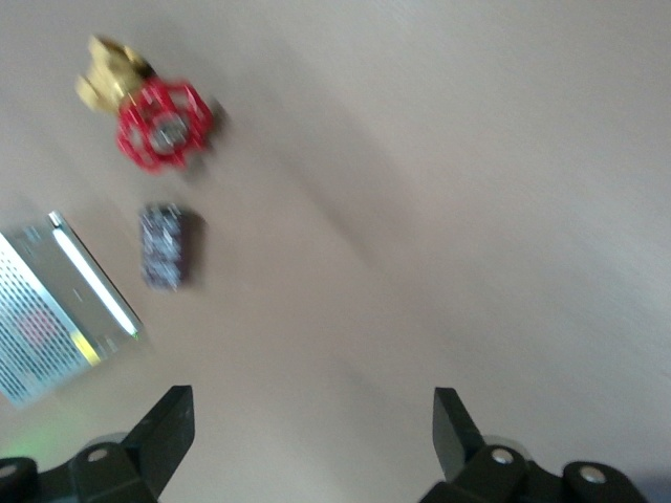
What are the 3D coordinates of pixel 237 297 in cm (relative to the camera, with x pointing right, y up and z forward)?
(-6.8, -2.7, 27.1)

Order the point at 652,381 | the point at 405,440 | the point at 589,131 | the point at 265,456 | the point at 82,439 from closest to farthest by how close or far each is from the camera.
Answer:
the point at 589,131 → the point at 652,381 → the point at 405,440 → the point at 265,456 → the point at 82,439

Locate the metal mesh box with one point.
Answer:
(59, 314)

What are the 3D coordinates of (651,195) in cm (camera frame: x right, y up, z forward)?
(15.1, 2.9, 19.5)

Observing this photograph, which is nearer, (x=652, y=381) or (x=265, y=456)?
(x=652, y=381)

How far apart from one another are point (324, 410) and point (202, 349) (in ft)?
0.319

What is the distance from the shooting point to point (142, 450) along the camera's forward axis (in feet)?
0.375

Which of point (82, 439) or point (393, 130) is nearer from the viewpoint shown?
point (393, 130)

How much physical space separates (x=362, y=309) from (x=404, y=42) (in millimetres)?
149

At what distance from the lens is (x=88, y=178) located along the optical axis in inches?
10.60

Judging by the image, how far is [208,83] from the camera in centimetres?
22.8

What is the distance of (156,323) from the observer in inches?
11.63

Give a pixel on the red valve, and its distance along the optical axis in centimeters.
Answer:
[157, 122], 20.1 centimeters

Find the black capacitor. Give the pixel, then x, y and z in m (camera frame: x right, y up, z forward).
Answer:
(166, 245), at (-0.104, 0.006, 0.243)

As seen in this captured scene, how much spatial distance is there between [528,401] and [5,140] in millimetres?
383

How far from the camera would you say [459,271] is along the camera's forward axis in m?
0.230

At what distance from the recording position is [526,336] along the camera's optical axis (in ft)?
0.764

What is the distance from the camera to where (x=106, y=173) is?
0.265 metres

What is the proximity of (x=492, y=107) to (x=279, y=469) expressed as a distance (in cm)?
29.2

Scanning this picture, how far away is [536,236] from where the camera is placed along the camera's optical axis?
8.41 inches
